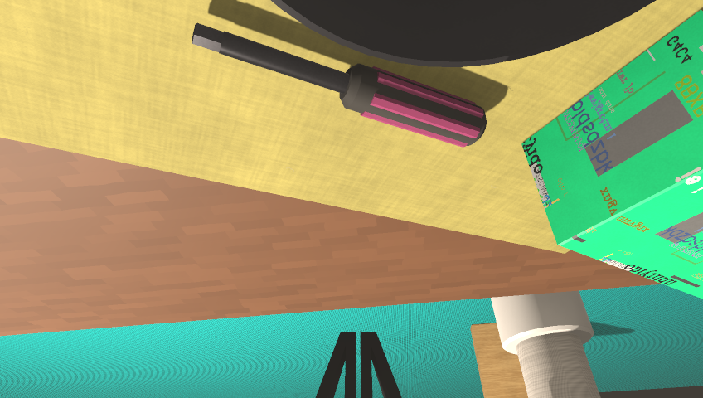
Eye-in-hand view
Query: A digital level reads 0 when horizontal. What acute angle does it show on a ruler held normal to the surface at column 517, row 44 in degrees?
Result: 1 deg
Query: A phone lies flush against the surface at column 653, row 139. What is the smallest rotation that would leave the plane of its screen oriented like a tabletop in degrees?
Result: 90 deg
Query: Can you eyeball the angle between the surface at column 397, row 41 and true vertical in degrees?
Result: 2 deg
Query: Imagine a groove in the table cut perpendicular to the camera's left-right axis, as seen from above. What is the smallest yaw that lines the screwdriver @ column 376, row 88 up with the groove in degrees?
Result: 64 deg
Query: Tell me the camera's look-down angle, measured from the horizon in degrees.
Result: 35 deg
